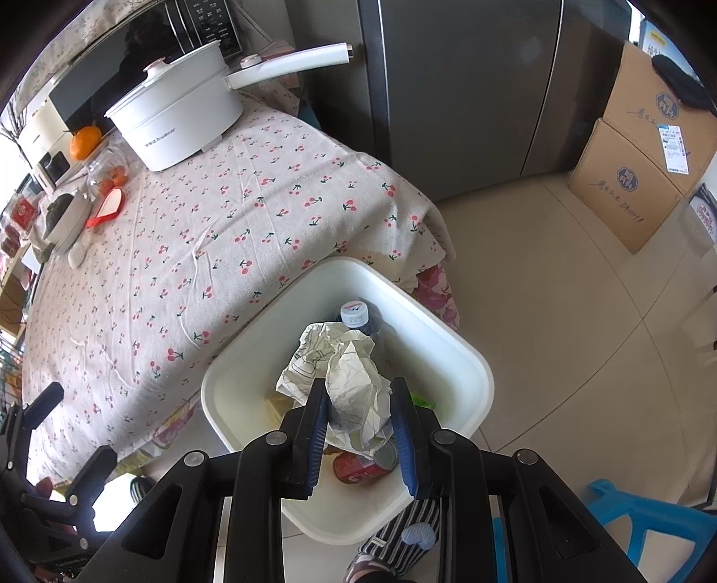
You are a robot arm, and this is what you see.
Camera-to-point at (159,169) range?
Options: 699 mm | 162 mm | 336 mm

336 mm

What distance is the point at (257,294) from the camera at?
Options: 225 mm | 109 mm | 465 mm | 959 mm

225 mm

I'd like to know the distance between the point at (431,372) and the point at (423,454).
Options: 28 mm | 248 mm | 58 mm | 120 mm

248 mm

Which sits closer to the camera, the point at (423,454) or the point at (164,195), in this frame?
Options: the point at (164,195) | the point at (423,454)

the point at (423,454)

